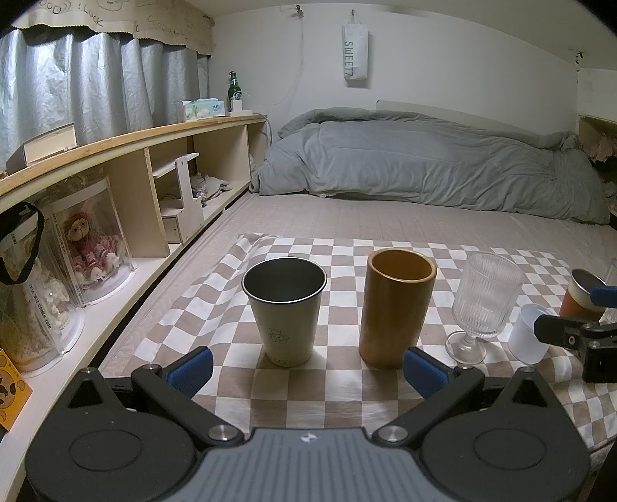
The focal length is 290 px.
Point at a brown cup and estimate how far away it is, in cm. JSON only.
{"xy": [399, 283], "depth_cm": 25.1}
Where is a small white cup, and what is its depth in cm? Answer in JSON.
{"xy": [523, 344], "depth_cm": 28.7}
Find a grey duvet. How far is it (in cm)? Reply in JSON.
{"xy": [399, 155], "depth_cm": 104.9}
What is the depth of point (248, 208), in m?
0.952
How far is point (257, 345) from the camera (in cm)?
34.8
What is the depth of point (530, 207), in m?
0.997
